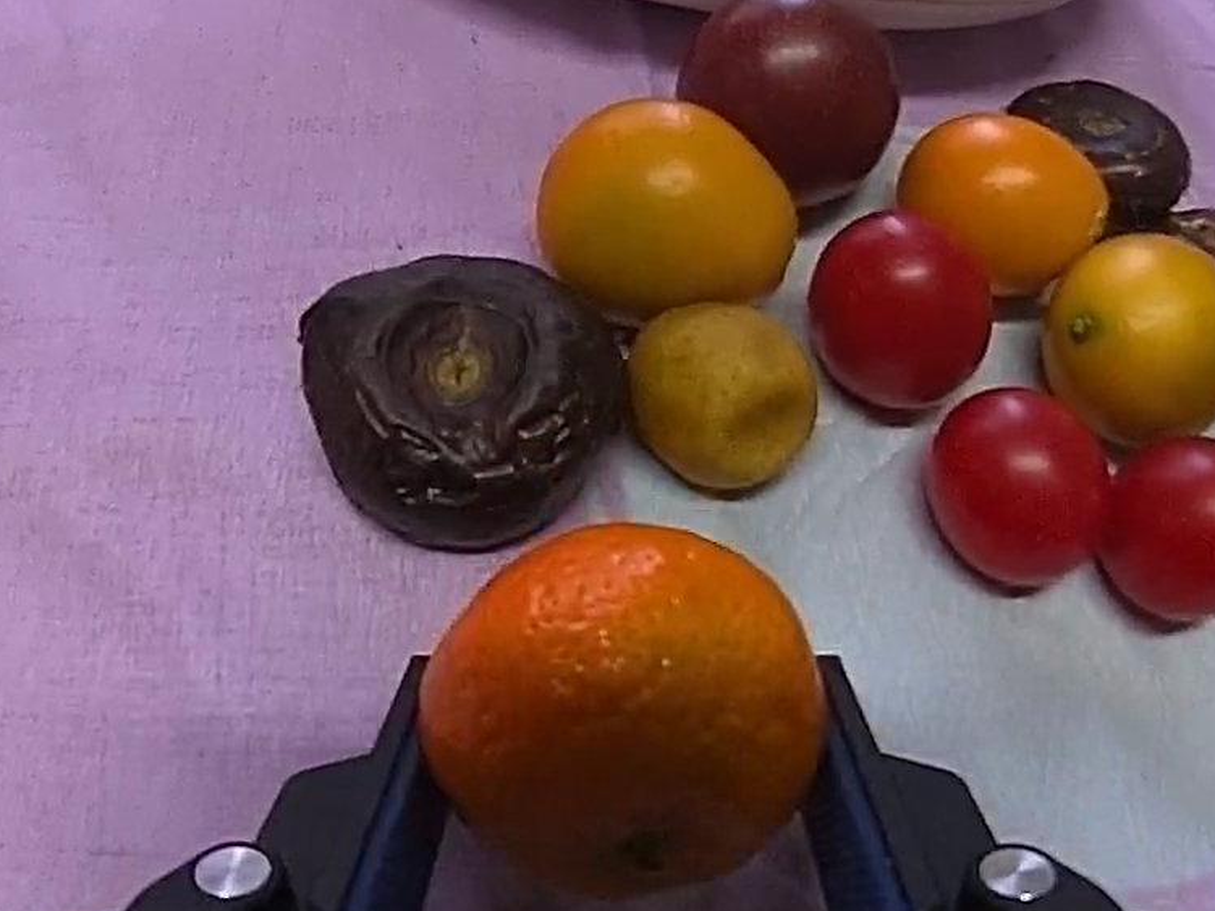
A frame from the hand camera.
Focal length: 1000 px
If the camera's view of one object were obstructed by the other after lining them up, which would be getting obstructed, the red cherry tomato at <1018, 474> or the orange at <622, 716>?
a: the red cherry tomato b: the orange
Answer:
a
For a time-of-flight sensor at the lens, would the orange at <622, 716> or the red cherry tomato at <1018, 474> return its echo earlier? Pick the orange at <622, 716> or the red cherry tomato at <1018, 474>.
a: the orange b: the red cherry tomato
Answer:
a
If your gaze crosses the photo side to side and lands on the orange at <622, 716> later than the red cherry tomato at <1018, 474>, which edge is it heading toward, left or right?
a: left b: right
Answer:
a
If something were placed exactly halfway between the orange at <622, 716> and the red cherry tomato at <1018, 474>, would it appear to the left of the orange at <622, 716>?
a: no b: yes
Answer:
a
